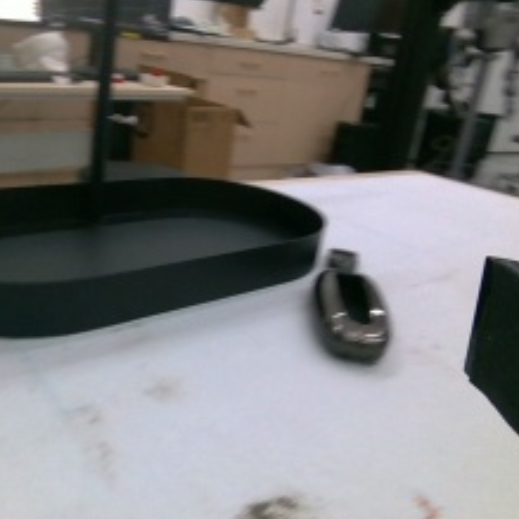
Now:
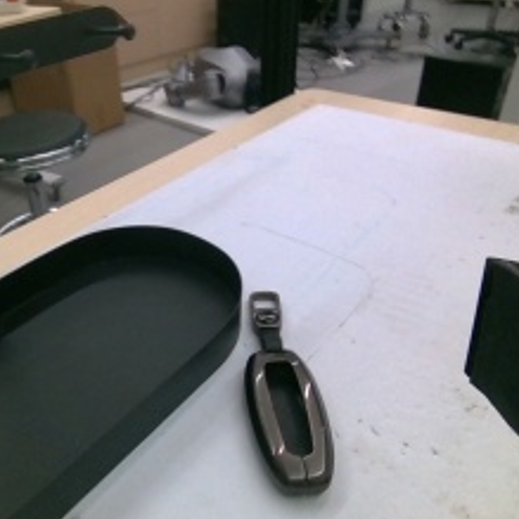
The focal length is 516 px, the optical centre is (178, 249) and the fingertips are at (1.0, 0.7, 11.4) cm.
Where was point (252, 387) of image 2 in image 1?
[321, 286]
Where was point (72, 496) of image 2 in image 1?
[136, 310]
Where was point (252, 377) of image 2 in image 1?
[322, 282]
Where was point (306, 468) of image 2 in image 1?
[362, 330]
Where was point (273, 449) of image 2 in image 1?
[332, 314]
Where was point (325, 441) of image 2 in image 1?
[385, 324]
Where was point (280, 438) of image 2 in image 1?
[341, 311]
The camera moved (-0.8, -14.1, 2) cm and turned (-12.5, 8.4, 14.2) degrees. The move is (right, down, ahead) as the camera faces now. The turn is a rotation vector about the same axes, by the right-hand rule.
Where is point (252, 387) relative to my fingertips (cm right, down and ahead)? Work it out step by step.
Same point in image 1: (321, 286)
Lens distortion: small
With the camera's turn undone = (321, 286) rotated by (12.5, -8.4, -14.2) degrees = (235, 148)
Disparity in y = 148 - 387 = -239 px
Pixels from centre = 148 - 249 = -101 px
Depth = (focal length * move down - pixels from centre * move ahead) / disparity = (516 * (-14.1) - (-101) * 2) / (-239) = (-7275.6 - (-202)) / (-239) = -7073.6 / (-239) = 29.6 cm
Right of the camera = (x - centre x) * depth / focal length = (252 - 178) * 29.6 / 516 = 4.2 cm
Down from the camera = (y - centre y) * depth / focal length = (387 - 249) * 29.6 / 516 = 7.9 cm
From the fingertips = (right, down, depth) - fingertips = (4.2, 7.9, 29.6) - (1.0, 0.7, 11.4) = (3.2, 7.2, 18.2) cm
Between the fingers? no
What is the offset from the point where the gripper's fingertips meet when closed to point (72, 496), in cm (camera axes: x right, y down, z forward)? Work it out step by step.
Same point in image 1: (136, 310)
Lens distortion: small
With the camera's turn undone = (136, 310) rotated by (12.5, -8.4, -14.2) degrees = (62, 216)
Disparity in y = 216 - 496 = -280 px
Pixels from centre = 216 - 249 = -33 px
Depth = (focal length * move down - pixels from centre * move ahead) / disparity = (516 * (-14.1) - (-33) * 2) / (-280) = (-7275.6 - (-66)) / (-280) = -7209.6 / (-280) = 25.7 cm
Right of the camera = (x - centre x) * depth / focal length = (72 - 178) * 25.7 / 516 = -5.3 cm
Down from the camera = (y - centre y) * depth / focal length = (496 - 249) * 25.7 / 516 = 12.3 cm
From the fingertips = (right, down, depth) - fingertips = (-5.3, 12.3, 25.7) - (1.0, 0.7, 11.4) = (-6.3, 11.6, 14.3) cm
Between the fingers? no
